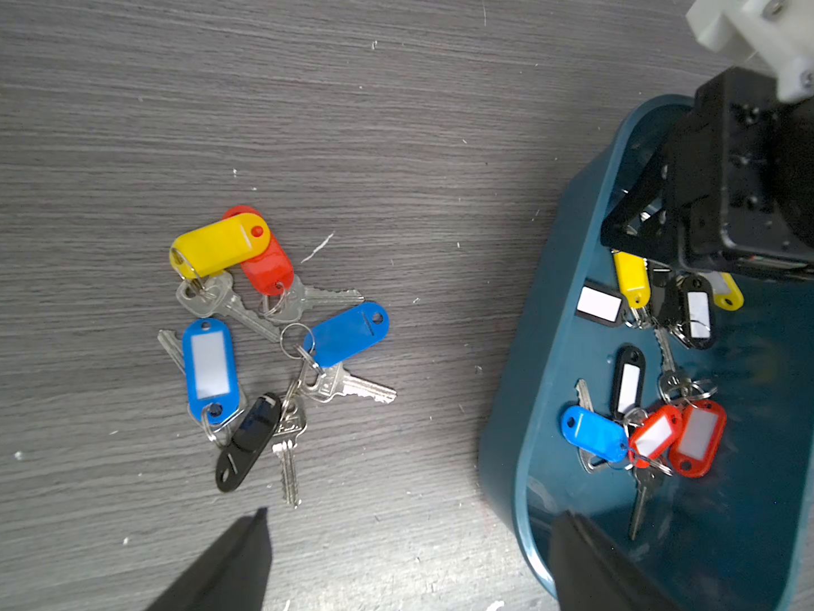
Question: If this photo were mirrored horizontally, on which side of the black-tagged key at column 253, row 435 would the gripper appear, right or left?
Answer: left

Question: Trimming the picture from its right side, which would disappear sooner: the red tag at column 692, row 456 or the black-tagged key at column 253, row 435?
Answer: the red tag

